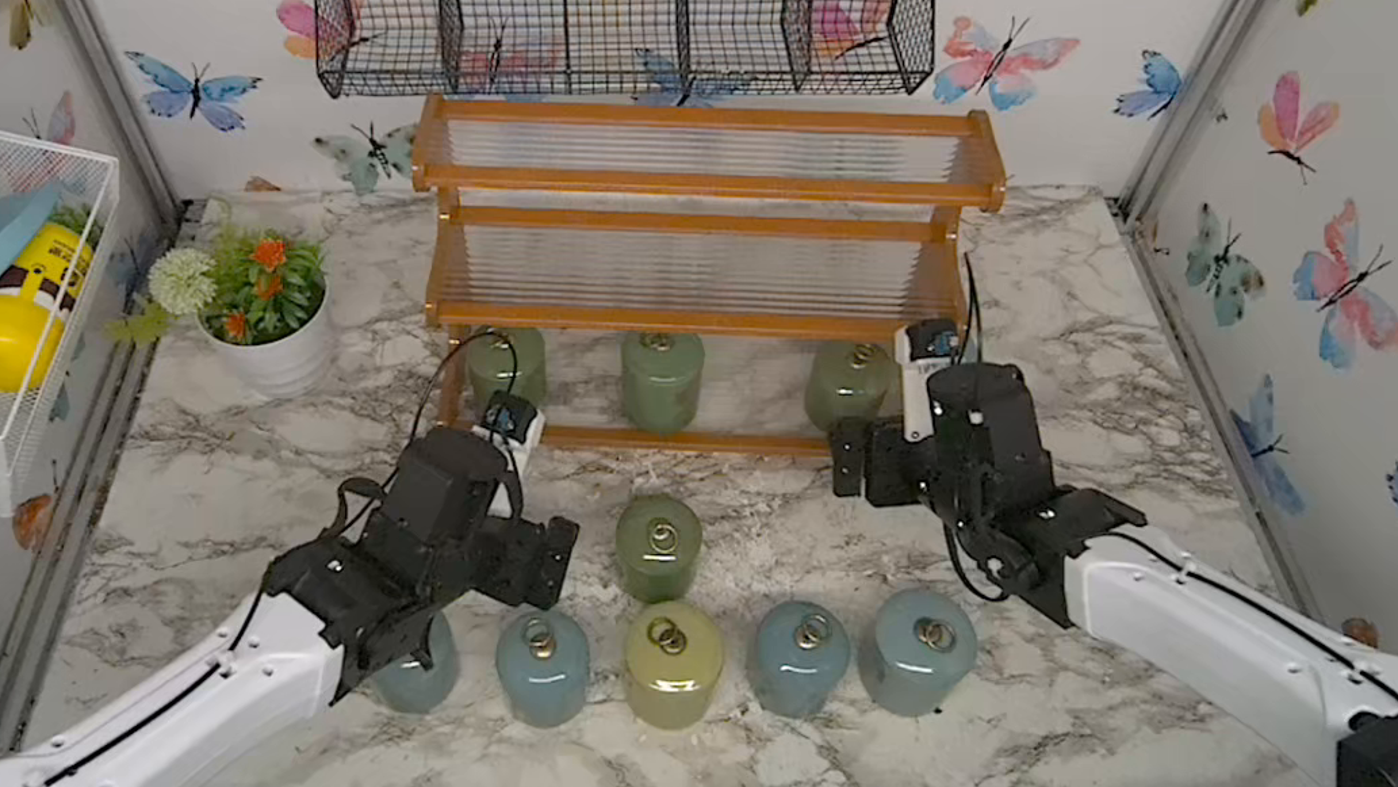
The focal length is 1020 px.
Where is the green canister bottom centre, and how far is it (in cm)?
(665, 369), 97.0 cm
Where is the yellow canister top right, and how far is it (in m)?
(674, 654), 0.801 m
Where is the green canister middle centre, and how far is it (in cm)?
(657, 538), 86.4 cm
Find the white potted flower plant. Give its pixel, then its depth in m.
(259, 302), 0.966 m
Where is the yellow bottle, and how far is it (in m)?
(3, 342), 0.711 m
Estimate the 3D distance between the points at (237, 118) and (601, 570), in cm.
66.4
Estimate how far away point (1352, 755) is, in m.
0.431
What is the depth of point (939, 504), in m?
0.737
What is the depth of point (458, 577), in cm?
68.0
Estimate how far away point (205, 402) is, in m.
1.063
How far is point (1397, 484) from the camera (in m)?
0.866
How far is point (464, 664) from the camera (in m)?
0.889
